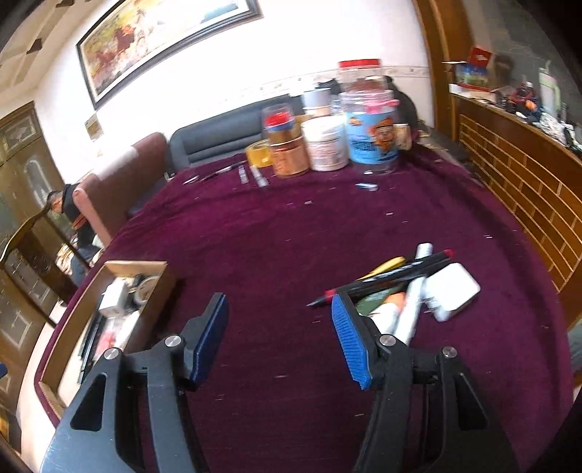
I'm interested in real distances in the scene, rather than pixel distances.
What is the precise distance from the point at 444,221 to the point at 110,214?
162.6cm

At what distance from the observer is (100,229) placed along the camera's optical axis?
1127 mm

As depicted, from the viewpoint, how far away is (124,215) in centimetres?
126.9

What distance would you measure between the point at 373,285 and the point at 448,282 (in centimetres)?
8.3

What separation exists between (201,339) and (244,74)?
1794mm

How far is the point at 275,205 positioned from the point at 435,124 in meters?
1.534

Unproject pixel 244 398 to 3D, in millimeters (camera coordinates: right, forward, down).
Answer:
(-33, 169, 148)

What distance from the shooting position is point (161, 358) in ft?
0.201

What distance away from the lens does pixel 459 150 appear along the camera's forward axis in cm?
81.5

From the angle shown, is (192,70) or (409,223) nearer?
(409,223)

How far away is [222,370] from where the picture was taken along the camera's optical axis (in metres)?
0.195

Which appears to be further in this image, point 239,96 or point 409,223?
point 239,96

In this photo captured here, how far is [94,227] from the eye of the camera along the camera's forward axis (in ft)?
3.684

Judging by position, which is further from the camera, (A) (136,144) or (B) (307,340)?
(A) (136,144)

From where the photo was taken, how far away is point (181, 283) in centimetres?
31.1

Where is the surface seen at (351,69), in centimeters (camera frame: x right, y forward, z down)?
(12.7, 29.9, -30.0)

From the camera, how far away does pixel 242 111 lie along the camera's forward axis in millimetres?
1366
